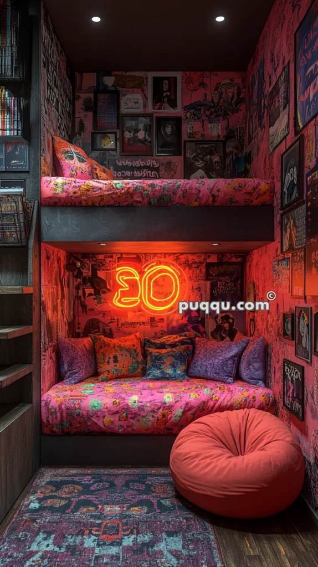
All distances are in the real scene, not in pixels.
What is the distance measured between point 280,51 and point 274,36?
25 centimetres

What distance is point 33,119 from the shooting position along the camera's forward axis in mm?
2912

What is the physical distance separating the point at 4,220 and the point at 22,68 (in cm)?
115

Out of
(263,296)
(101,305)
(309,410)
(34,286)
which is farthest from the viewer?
(101,305)

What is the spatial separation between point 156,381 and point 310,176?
2.14m

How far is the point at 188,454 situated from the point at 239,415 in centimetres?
57

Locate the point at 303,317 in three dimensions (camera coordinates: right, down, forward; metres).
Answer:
(0.94, 0.22, 2.46)

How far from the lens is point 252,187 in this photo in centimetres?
300

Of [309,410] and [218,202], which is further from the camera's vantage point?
[218,202]

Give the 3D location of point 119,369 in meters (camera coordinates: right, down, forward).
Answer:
(-0.38, 0.82, 3.57)

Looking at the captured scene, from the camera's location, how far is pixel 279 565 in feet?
6.09

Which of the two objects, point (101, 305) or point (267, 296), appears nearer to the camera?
point (267, 296)

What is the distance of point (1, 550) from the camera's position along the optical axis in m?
1.98

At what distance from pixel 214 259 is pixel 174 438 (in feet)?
6.33

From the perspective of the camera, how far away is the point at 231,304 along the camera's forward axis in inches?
162

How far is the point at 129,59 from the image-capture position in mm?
3846

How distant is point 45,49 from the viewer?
10.1ft

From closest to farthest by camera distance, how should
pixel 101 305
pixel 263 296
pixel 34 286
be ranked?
pixel 34 286 < pixel 263 296 < pixel 101 305

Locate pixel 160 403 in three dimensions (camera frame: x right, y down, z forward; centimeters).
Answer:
(2, 94, 295)

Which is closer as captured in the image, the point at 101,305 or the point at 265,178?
the point at 265,178

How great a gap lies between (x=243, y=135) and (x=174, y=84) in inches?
36.7

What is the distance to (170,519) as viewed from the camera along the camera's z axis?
224 cm

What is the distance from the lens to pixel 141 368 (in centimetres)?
369
